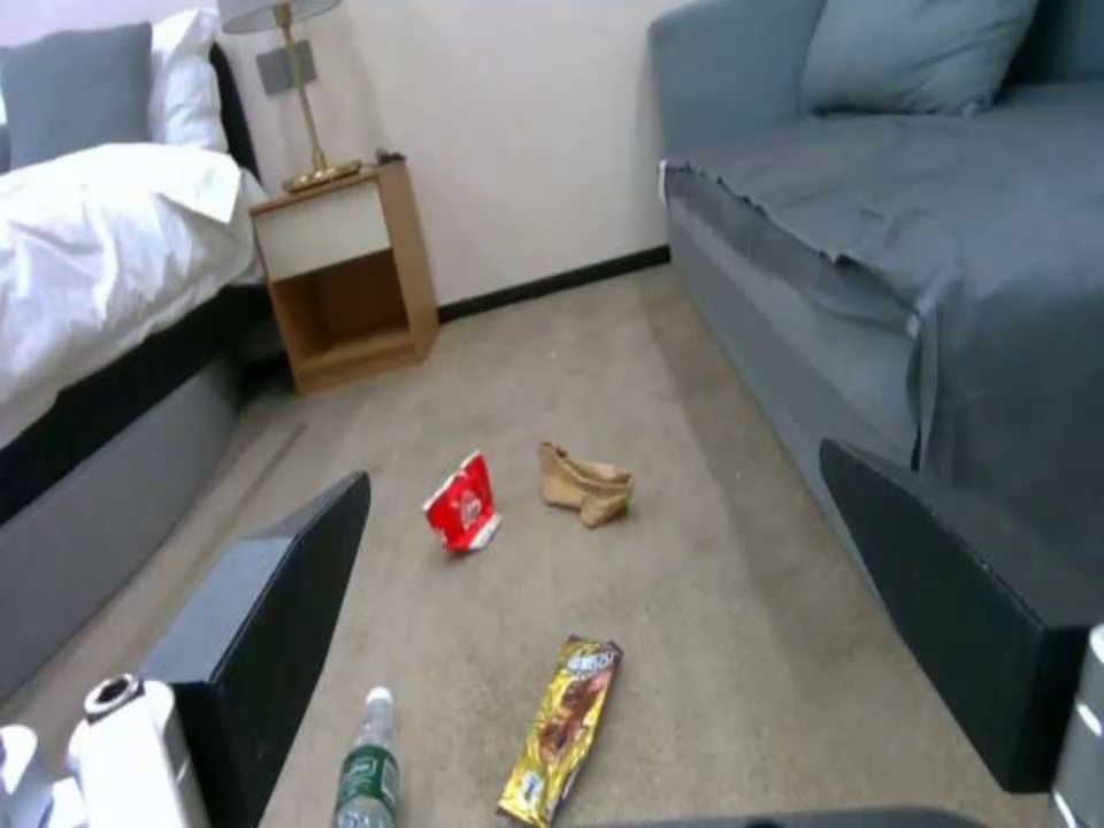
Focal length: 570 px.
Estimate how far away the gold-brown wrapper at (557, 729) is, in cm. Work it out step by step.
True size ≈ 6.8 cm
Edges: (534, 720), (593, 743)
Size in pixels = √((593 - 534)² + (743 - 720)²) = 63 px
Distance from the camera = focal length × true size / size in pixels = 570 × 6.8 / 63 = 61.5 cm
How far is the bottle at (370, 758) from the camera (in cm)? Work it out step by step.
True size ≈ 4.8 cm
Edges: (347, 755), (396, 762)
Size in pixels = √((396 - 347)² + (762 - 755)²) = 49 px
Distance from the camera = focal length × true size / size in pixels = 570 × 4.8 / 49 = 55.8 cm
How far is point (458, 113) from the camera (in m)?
1.81
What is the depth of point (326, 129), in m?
1.82
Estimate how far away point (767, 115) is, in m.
1.62
